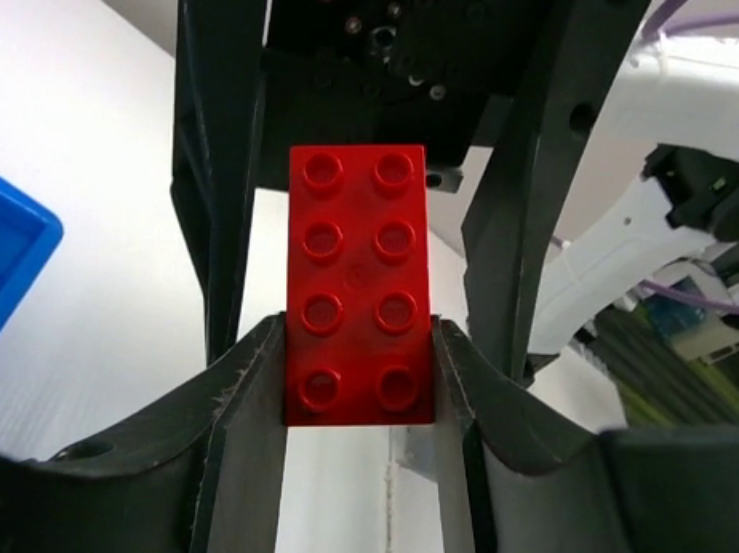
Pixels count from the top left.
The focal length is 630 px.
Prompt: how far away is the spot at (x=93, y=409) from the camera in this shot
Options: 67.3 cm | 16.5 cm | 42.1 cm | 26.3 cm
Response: 42.1 cm

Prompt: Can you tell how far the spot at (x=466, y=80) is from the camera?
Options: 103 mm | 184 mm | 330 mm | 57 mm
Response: 184 mm

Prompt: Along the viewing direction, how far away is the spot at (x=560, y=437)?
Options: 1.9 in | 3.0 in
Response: 3.0 in

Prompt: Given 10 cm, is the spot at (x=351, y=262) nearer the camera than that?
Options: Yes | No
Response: No

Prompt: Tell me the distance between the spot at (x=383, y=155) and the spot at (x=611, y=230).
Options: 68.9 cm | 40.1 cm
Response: 40.1 cm

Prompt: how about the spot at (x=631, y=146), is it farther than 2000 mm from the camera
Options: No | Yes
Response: No

